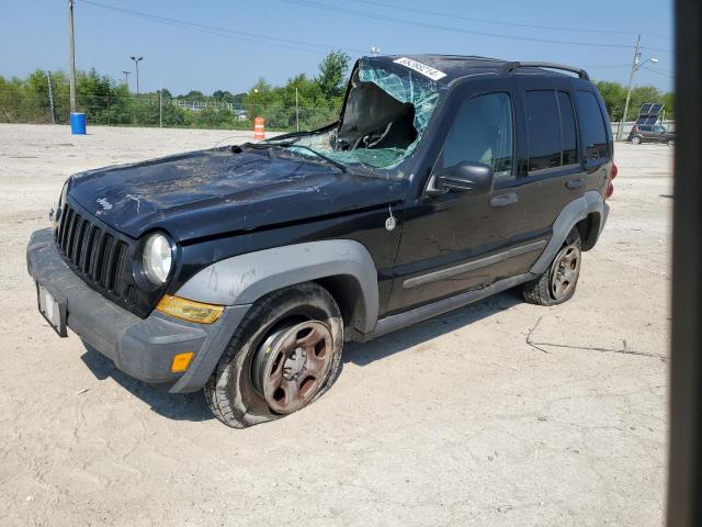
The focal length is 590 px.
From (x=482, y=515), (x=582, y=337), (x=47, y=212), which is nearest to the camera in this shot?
(x=482, y=515)

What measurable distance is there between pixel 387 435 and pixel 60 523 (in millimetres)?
1556

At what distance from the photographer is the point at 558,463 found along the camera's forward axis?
295cm

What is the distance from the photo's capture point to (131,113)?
37.7 metres

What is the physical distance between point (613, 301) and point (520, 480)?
323 centimetres

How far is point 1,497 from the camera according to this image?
2.50m

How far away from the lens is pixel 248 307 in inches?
108

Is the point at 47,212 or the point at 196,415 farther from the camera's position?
the point at 47,212

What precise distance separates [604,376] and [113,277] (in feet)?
10.3

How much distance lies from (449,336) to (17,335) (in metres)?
3.05

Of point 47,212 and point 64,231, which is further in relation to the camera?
point 47,212

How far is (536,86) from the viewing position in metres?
4.42

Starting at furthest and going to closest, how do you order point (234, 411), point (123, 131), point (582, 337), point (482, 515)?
point (123, 131) > point (582, 337) > point (234, 411) > point (482, 515)

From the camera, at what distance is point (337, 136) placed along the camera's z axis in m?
4.91

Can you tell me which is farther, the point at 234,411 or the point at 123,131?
the point at 123,131

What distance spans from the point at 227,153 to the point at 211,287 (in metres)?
1.90

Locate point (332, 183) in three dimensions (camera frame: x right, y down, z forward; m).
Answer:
(-0.10, -0.43, 3.22)

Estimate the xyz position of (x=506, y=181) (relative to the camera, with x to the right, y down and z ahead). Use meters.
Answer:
(1.07, -0.56, 4.07)

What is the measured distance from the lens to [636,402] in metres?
3.62

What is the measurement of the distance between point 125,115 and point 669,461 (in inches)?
1598

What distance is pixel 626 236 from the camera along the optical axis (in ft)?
27.4

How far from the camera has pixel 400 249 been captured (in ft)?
11.2

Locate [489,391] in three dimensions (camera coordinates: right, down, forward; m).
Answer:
(0.86, 0.79, 3.68)
